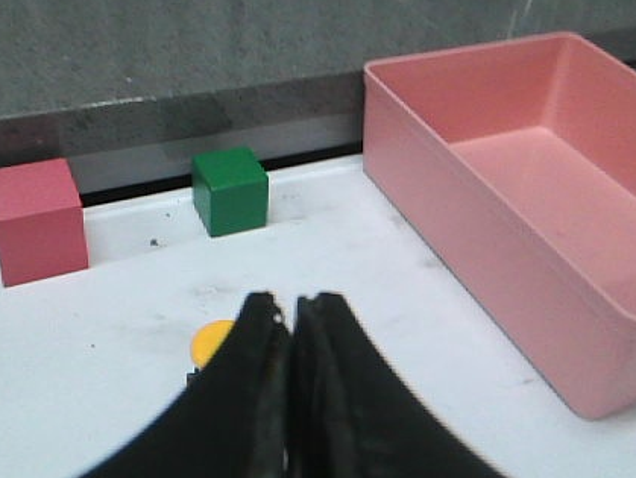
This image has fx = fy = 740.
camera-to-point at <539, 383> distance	512 millimeters.
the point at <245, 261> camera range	576 millimeters.
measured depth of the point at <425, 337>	532 millimeters.
